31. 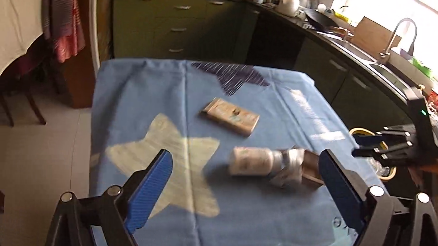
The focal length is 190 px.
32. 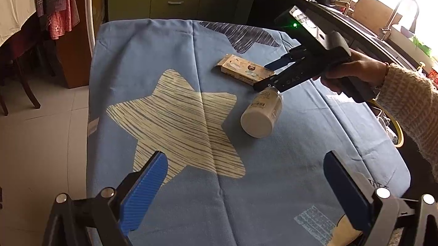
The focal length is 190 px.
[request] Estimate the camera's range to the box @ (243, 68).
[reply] The distance between the camera and the box @ (243, 68) comes out to 375 millimeters.
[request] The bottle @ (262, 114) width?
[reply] The true width of the bottle @ (262, 114) is 41 millimeters.
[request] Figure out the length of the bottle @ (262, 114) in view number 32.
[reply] Taking its longest dimension, the bottle @ (262, 114) in view number 32 measures about 79 millimeters.
